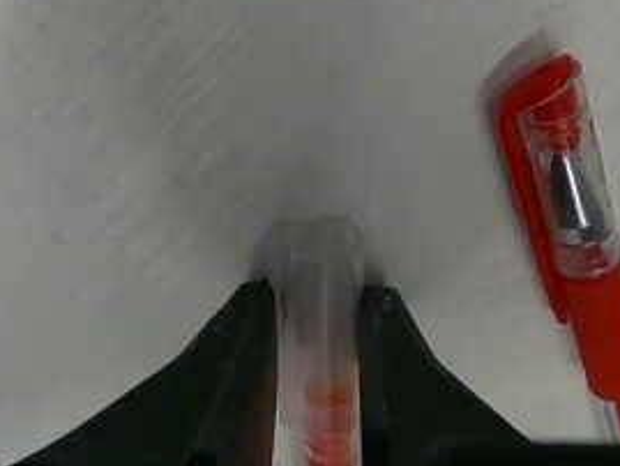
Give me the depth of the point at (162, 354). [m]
0.157
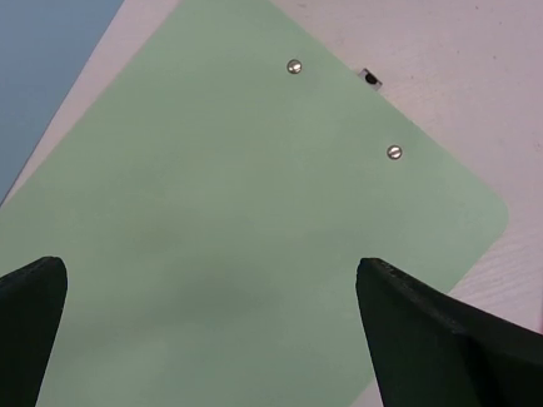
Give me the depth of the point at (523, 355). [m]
0.075
